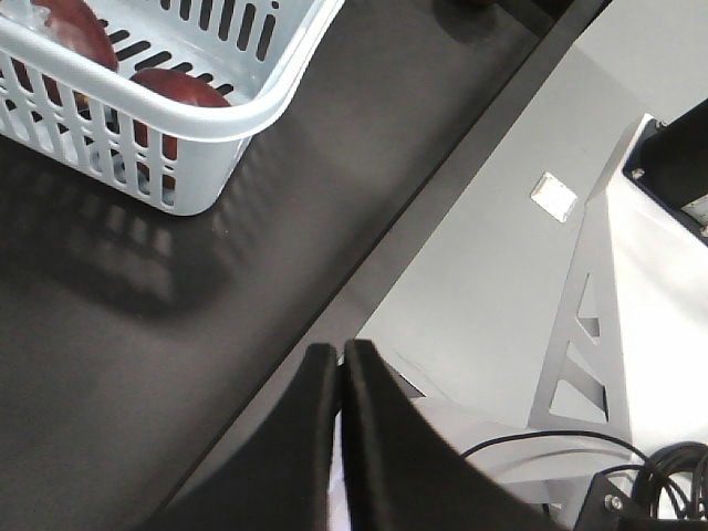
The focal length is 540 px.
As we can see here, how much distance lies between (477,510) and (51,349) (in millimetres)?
315

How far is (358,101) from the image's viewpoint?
48.5 cm

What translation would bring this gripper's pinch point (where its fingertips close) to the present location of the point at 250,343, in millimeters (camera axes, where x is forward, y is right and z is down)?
(236, -59, 35)

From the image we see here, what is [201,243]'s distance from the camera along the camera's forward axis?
0.38 meters

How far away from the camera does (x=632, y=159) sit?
1.487ft

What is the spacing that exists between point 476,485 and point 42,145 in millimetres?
351

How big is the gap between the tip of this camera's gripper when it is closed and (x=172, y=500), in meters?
0.22

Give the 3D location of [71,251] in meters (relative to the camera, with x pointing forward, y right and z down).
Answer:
(0.346, -0.168, 0.006)

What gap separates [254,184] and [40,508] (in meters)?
0.24

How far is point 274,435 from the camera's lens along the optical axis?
0.08 meters

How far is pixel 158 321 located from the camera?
13.55 inches

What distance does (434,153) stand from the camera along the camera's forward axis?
0.48 metres

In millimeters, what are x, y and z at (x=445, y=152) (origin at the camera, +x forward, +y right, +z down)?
(489, 92, -80)

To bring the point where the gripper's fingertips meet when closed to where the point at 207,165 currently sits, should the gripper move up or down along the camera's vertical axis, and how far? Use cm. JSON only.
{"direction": "up", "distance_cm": 7.3}

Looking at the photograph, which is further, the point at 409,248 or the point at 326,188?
the point at 326,188

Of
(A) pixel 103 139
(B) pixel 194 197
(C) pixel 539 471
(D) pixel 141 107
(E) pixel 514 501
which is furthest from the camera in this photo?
(C) pixel 539 471

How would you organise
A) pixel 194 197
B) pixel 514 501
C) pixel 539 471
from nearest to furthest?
pixel 514 501 < pixel 194 197 < pixel 539 471

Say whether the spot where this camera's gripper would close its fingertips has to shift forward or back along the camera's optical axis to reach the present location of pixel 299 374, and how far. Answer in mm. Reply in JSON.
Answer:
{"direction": "back", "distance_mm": 20}

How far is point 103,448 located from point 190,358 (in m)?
0.07

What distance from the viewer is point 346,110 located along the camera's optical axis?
477 millimetres

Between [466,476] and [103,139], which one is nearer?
[466,476]

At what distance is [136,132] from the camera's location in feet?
0.98

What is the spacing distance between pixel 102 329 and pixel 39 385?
4.4cm

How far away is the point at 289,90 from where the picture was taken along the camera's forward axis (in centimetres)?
28.3

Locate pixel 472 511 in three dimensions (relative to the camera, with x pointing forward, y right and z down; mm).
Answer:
(61, 15, 30)

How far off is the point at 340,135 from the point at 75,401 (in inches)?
10.85

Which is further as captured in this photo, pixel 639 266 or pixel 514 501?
pixel 639 266
